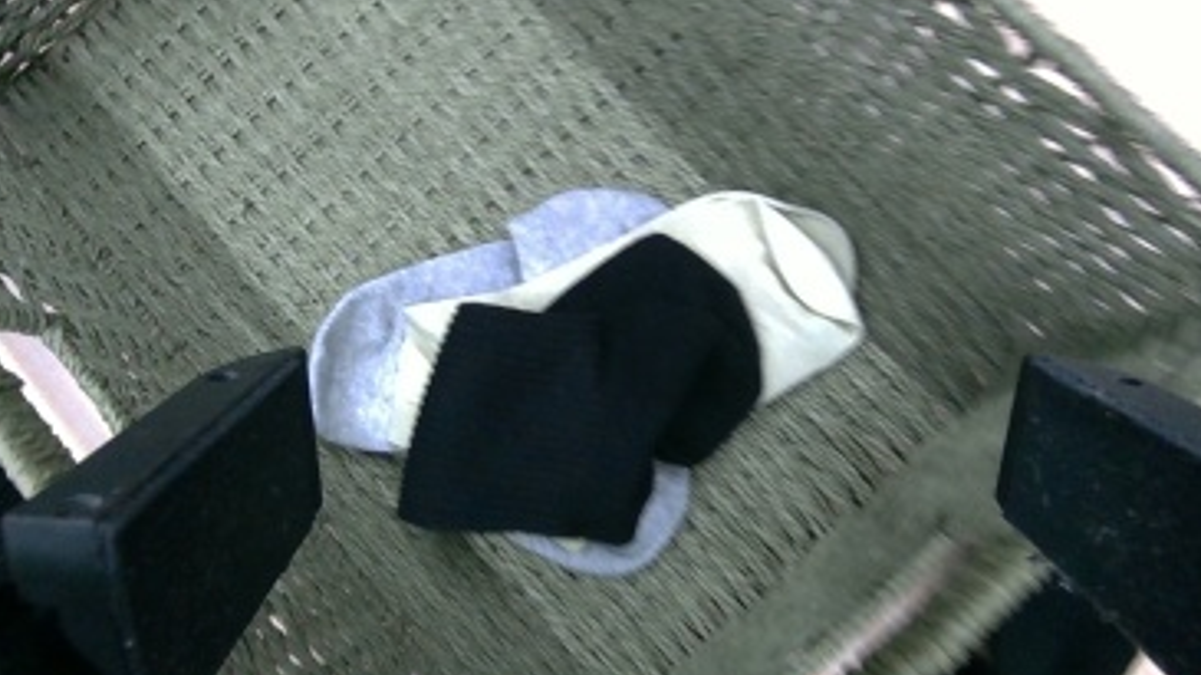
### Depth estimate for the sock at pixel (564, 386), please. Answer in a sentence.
Its depth is about 0.233 m.

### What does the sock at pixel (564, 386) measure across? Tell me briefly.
About 0.112 m across.

